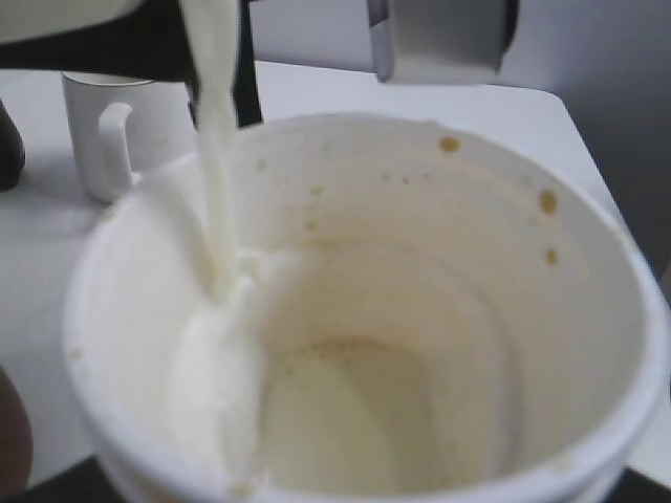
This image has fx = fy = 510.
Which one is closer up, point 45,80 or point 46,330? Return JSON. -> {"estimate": "point 46,330"}
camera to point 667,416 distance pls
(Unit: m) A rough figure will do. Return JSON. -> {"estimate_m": 0.27}
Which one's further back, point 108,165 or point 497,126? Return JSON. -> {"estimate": "point 497,126"}
